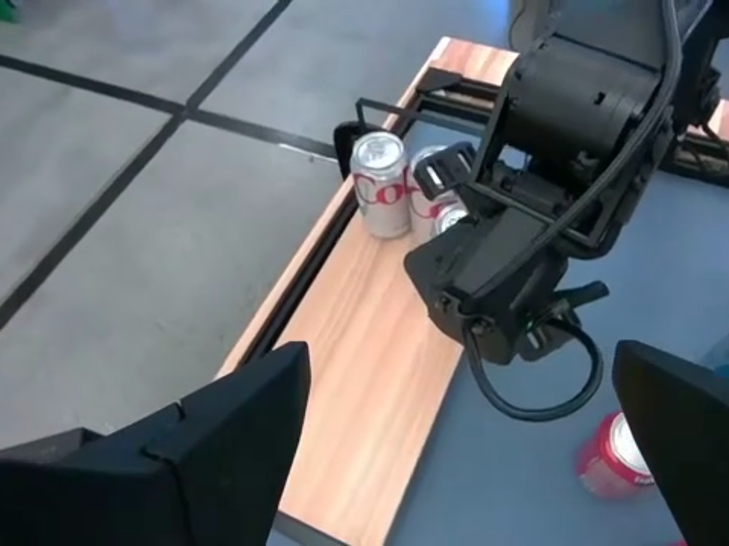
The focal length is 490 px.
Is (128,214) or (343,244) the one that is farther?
(128,214)

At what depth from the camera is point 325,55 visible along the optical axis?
244.2 cm

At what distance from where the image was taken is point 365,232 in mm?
652

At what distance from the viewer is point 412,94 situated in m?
0.846

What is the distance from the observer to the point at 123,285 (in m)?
1.818

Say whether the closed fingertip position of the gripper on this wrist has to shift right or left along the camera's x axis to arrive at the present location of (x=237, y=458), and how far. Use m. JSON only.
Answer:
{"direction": "left", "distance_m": 0.041}

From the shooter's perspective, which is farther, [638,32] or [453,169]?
[453,169]

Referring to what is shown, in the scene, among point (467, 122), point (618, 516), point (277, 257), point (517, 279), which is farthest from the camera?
point (277, 257)

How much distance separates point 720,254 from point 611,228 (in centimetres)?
50.4

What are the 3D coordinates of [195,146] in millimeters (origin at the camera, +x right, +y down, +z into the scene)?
(-708, -536, 2168)

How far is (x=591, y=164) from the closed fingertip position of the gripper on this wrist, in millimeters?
168

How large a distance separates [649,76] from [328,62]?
2387 mm

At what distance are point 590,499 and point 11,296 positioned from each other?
202.6 centimetres

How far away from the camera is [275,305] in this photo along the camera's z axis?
2.088 ft

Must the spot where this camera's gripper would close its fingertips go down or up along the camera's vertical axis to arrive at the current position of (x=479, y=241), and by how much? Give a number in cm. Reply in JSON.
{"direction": "up", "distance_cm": 3.7}

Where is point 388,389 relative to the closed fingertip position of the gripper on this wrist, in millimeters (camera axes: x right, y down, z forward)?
(5, 106, 425)

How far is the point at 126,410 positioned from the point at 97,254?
65.9 centimetres

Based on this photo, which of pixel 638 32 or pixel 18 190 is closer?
pixel 638 32

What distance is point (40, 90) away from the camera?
8.214 feet

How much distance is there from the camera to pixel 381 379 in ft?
1.769

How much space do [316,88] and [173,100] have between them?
662 millimetres

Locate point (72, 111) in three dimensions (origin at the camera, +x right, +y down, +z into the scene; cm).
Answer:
(-132.4, -73.8, 238.8)

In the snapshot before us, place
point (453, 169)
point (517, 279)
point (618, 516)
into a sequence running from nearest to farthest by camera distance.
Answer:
point (517, 279) < point (453, 169) < point (618, 516)

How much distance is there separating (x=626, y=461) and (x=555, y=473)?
0.422 ft

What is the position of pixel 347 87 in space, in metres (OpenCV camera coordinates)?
(-0.074, -0.856, 2.292)

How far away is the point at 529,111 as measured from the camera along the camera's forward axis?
0.781 ft

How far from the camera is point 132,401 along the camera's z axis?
1.564 meters
